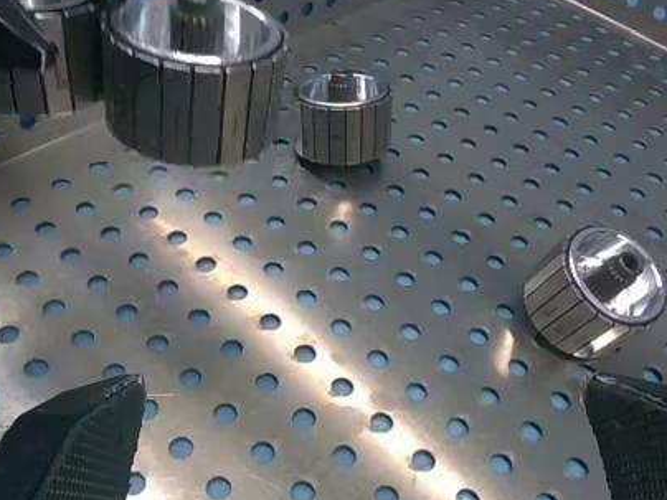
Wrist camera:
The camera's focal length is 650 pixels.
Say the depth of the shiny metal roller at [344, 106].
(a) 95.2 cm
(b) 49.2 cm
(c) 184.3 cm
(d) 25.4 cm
d
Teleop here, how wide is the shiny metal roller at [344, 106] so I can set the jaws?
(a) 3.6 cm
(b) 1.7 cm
a
